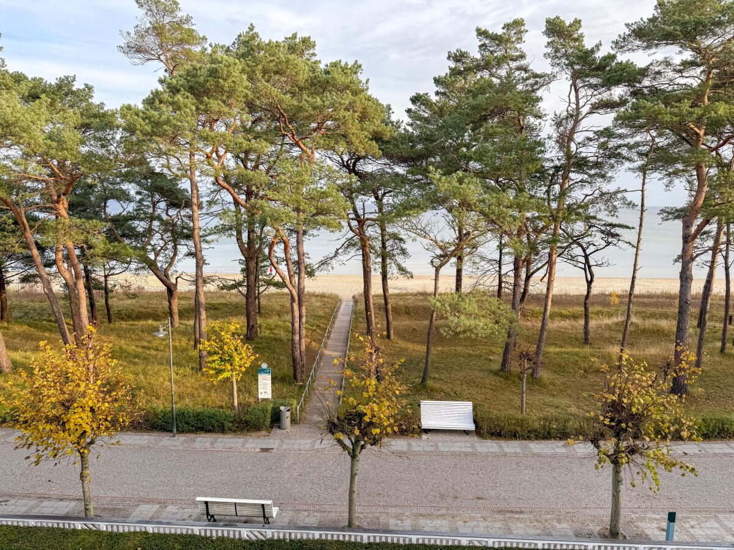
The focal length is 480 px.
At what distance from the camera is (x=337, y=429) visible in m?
10.4

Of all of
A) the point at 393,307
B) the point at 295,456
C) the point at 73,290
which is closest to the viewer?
the point at 295,456

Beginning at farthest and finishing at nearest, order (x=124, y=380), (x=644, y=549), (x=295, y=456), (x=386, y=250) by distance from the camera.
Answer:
(x=386, y=250), (x=295, y=456), (x=124, y=380), (x=644, y=549)

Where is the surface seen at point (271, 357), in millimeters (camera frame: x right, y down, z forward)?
(-4383, 3791, 22016)

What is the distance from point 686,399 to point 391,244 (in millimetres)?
14532

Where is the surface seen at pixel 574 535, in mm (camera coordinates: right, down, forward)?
(4299, 5388, 9891)

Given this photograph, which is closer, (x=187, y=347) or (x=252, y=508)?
(x=252, y=508)

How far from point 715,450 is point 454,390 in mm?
8305

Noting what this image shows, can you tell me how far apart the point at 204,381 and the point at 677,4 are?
20.8 metres

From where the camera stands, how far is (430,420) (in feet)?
50.4

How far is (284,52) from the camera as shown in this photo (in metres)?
17.3

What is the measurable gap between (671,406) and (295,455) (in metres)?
9.61

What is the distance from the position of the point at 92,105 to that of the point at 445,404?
740 inches

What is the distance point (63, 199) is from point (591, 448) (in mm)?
20887

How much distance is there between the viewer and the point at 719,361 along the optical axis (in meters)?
22.3

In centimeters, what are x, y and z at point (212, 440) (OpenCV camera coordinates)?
(-473, 508, 1462)

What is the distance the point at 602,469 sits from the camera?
13.0 meters

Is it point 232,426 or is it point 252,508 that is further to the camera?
point 232,426

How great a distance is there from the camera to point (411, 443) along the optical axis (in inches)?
572

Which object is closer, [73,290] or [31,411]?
[31,411]

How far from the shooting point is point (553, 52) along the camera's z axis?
1758 cm

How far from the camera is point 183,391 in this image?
57.1ft

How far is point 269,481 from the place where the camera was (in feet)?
39.9
